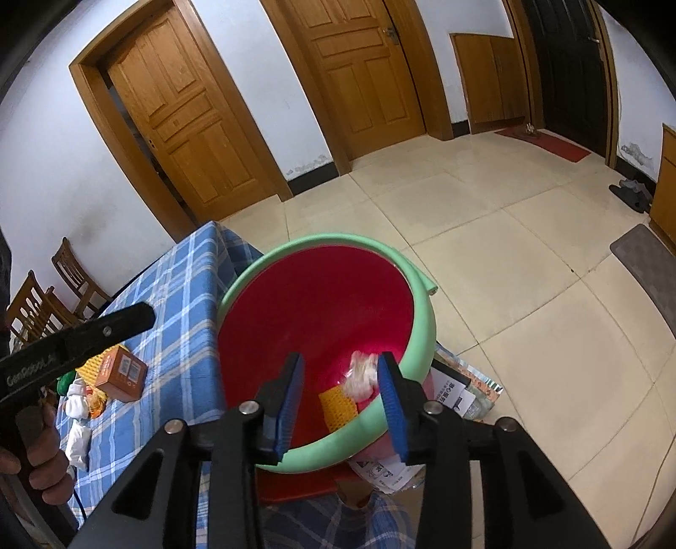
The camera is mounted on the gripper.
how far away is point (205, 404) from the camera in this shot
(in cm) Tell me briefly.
The distance from the camera to point (205, 404) is 16.8 centimeters.
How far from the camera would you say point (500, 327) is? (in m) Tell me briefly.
The estimated depth of point (500, 327) from the camera is 0.663 meters.
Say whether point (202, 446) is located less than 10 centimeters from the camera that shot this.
Yes
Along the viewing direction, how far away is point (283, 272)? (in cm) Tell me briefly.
The camera sees point (283, 272) at a depth of 32.1 centimeters.
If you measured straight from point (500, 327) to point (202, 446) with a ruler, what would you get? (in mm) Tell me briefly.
Going straight from point (500, 327) to point (202, 446) covers 800 millimeters.
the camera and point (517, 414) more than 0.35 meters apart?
Yes
